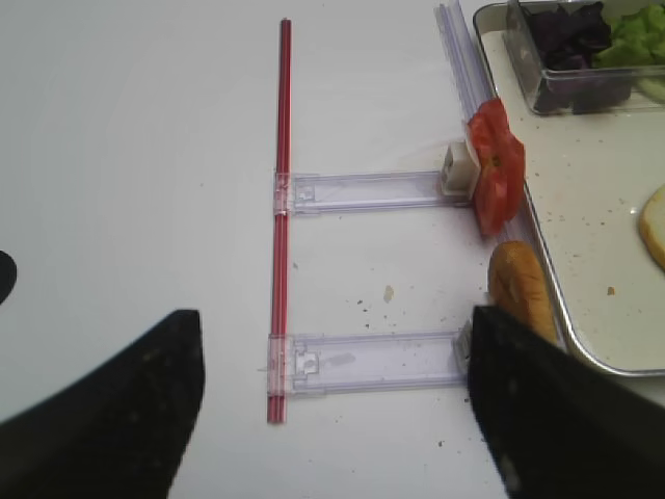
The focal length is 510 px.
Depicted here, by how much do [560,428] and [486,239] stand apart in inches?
12.32

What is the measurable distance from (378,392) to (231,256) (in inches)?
5.70

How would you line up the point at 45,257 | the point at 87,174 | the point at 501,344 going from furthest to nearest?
1. the point at 87,174
2. the point at 45,257
3. the point at 501,344

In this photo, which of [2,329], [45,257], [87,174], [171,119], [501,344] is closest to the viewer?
[501,344]

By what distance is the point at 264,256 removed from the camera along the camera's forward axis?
0.378 metres

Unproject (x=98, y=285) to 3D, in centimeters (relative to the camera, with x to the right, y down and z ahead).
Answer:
(-16.9, 4.3, 36.9)

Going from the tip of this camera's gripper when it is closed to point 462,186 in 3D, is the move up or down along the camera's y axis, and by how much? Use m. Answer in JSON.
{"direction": "up", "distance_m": 0.058}

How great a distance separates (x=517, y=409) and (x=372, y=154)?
348mm

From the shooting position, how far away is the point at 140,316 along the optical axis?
35.4 centimetres

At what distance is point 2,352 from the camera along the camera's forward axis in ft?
1.128

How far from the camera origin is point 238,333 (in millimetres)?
345

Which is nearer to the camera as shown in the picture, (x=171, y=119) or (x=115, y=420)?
(x=115, y=420)

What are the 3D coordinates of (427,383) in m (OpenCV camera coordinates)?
(0.060, 0.100, 0.323)

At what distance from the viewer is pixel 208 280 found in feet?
1.207

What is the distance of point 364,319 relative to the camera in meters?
0.348

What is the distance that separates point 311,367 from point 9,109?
1.225 ft

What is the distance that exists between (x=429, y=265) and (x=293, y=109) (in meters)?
0.194

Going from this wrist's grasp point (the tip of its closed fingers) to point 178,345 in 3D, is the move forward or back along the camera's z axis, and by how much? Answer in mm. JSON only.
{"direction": "back", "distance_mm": 19}

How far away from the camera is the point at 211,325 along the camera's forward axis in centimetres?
34.9

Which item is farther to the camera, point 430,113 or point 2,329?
point 430,113

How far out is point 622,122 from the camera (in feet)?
1.436

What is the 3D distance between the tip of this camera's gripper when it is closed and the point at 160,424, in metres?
0.043

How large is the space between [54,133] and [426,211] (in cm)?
33.1

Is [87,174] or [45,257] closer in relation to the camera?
[45,257]

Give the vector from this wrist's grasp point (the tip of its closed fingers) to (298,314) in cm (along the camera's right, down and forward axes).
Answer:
(-2.5, 3.3, 23.0)

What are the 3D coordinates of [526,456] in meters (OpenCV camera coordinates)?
(0.034, 0.041, 0.091)

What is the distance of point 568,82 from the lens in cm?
41.4
